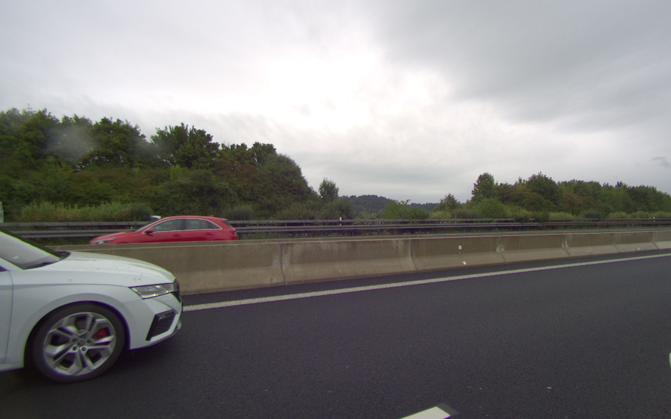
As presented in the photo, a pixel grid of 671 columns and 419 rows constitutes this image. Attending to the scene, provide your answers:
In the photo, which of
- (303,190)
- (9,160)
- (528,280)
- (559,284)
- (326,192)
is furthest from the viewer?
(326,192)

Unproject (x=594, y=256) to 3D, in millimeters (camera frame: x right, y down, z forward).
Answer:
(8605, 1507, 12261)

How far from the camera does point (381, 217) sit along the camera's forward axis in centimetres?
2853

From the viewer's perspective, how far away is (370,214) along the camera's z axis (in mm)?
29204

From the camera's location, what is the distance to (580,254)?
12844mm

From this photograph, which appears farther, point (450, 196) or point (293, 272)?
point (450, 196)

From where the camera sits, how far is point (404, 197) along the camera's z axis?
31.8 metres

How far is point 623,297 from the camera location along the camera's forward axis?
6582mm

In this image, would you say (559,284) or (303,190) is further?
(303,190)

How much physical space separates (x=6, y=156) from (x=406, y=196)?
39.0 meters

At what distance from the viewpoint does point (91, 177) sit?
1470 inches

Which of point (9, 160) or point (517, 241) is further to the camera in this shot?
point (9, 160)

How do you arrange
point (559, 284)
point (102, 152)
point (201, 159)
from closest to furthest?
point (559, 284)
point (102, 152)
point (201, 159)

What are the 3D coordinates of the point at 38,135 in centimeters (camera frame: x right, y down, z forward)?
(-3197, -765, 3916)

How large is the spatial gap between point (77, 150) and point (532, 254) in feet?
172

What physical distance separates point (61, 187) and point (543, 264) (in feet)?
136

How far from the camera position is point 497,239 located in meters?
11.1

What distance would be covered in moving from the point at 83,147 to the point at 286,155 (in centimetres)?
2543

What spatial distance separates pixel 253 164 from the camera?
50270 mm

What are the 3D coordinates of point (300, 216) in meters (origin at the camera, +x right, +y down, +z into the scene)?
(-2.43, 0.46, 25.65)

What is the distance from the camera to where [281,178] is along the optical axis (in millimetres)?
50274

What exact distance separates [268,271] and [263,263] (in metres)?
0.19

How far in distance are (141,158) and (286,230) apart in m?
39.9
